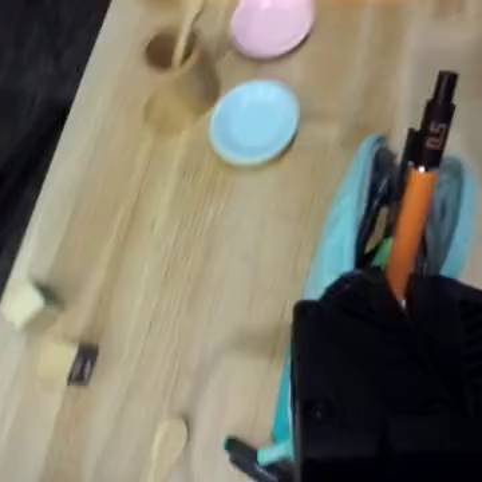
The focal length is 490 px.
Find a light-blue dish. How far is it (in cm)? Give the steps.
Location: (255, 114)
Edges: (210, 119), (295, 126)
Apparent span = sqrt((295 - 210)^2 + (126 - 119)^2) = 85 px
Real span: about 7.8 cm
Distance from the camera = focal length * real span / apparent span = 490 * 7.8 / 85 = 45.0 cm
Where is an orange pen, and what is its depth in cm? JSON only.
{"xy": [437, 121], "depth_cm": 17.5}
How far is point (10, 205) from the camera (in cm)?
147.3
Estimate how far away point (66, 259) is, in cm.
43.4
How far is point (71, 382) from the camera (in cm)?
37.5
